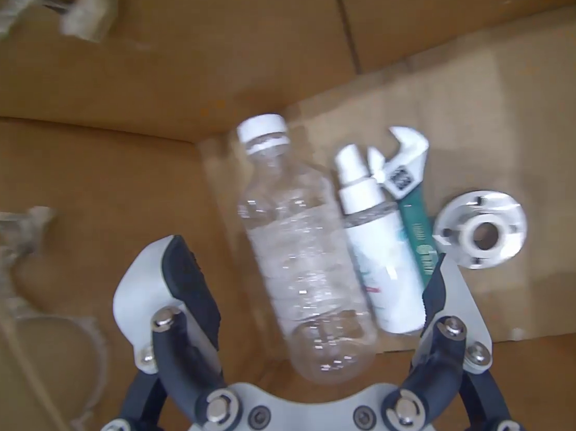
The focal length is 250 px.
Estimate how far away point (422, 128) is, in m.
0.171
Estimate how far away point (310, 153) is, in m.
0.194
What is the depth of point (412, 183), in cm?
17.7
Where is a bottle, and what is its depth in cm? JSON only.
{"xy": [288, 207], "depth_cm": 15.7}
